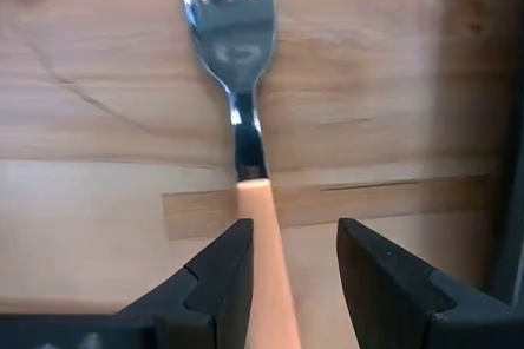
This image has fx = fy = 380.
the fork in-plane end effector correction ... 20 millimetres to the left, 60 millimetres up
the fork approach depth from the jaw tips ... 17 millimetres
